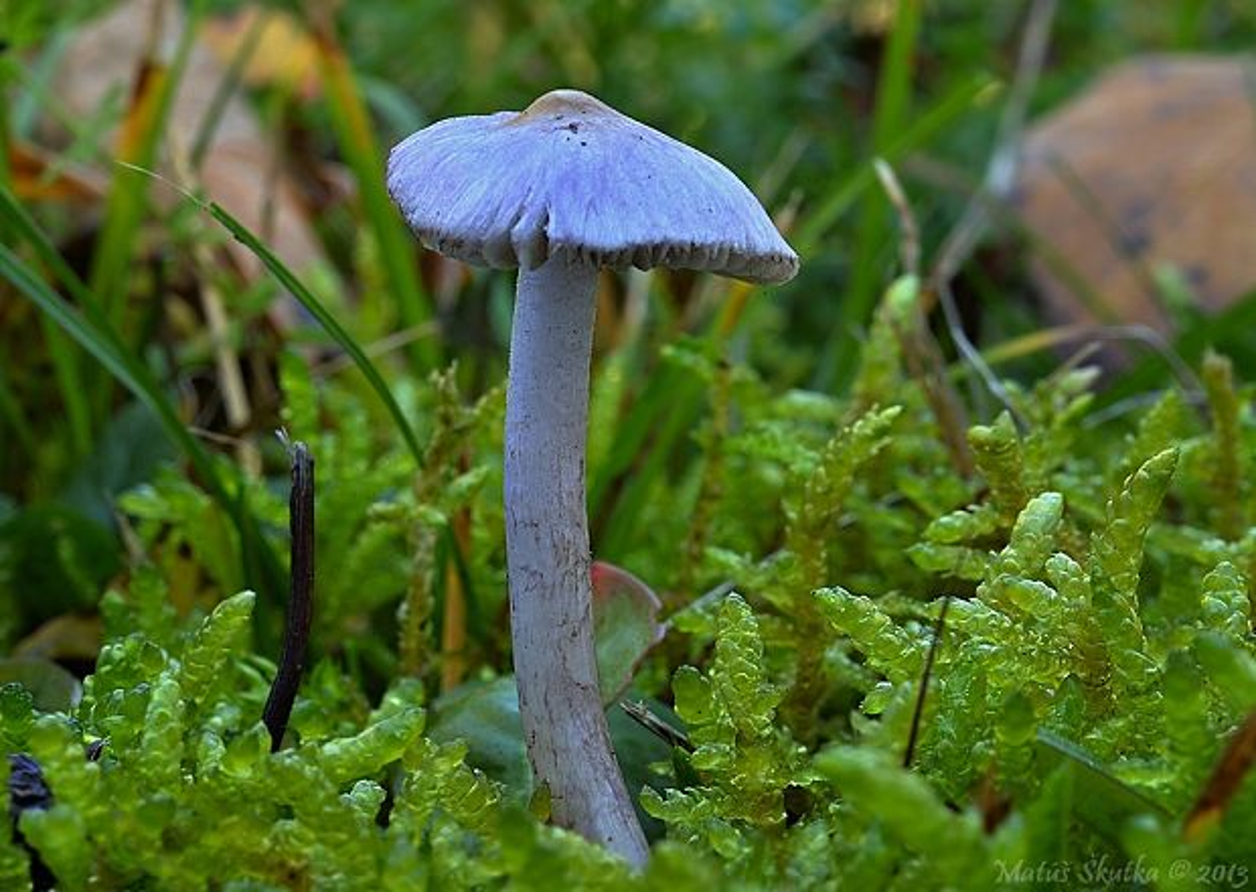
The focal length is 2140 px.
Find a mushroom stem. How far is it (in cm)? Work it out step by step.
Pixel: (556, 554)
Opposite edges: (537, 268), (586, 834)
Apparent size = sqrt((586 - 537)^2 + (834 - 268)^2) = 568 px
Physical size: about 3.4 cm
Depth = focal length * physical size / apparent size = 2140 * 3.4 / 568 = 12.8 cm
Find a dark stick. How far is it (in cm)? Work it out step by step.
Pixel: (294, 601)
Opposite edges: (274, 751), (306, 447)
Apparent size = sqrt((306 - 274)^2 + (751 - 447)^2) = 306 px
Physical size: about 1.8 cm
Depth = focal length * physical size / apparent size = 2140 * 1.8 / 306 = 12.6 cm
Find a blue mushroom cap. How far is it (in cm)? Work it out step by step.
Pixel: (582, 195)
Opposite edges: (391, 163), (797, 256)
Apparent size = sqrt((797 - 391)^2 + (256 - 163)^2) = 417 px
Physical size: about 2.3 cm
Depth = focal length * physical size / apparent size = 2140 * 2.3 / 417 = 11.8 cm
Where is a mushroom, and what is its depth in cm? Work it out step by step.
Pixel: (558, 248)
Opposite edges: (564, 826), (570, 90)
Apparent size = sqrt((570 - 564)^2 + (826 - 90)^2) = 736 px
Physical size: about 4.2 cm
Depth = focal length * physical size / apparent size = 2140 * 4.2 / 736 = 12.2 cm
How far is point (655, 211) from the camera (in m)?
0.12
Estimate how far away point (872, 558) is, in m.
0.18
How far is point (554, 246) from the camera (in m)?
0.12
